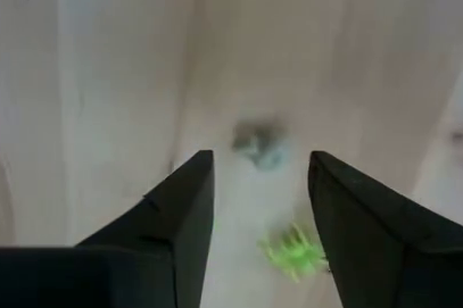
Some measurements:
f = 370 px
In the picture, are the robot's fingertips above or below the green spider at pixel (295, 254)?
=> above
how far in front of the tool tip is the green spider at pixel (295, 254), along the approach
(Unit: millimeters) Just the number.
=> 27
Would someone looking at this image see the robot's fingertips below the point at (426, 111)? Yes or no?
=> yes
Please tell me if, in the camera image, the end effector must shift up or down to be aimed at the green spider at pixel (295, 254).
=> down
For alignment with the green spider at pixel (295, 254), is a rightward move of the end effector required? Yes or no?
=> yes
